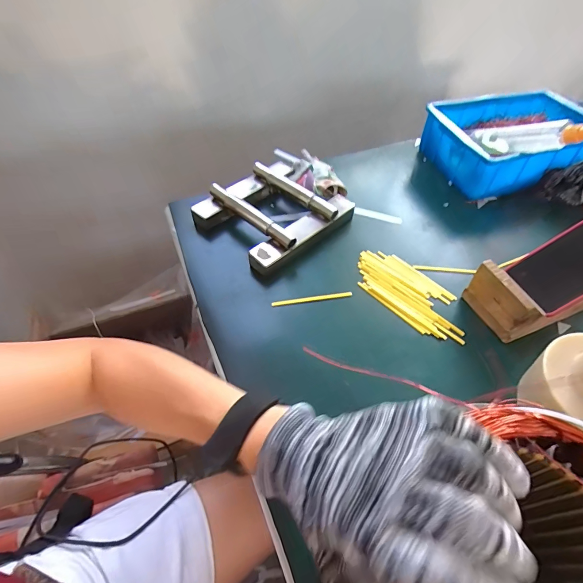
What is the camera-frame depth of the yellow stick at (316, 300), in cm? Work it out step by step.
Opposite edges: (271, 305), (352, 293)
True size across the line of sight ~ 11.1 cm
Size in pixels = sqrt((352 - 271)**2 + (305 - 293)**2) = 82 px
Focal length ~ 350 px
Distance from the camera = focal length * true size / size in pixels = 350 * 11.1 / 82 = 47.4 cm
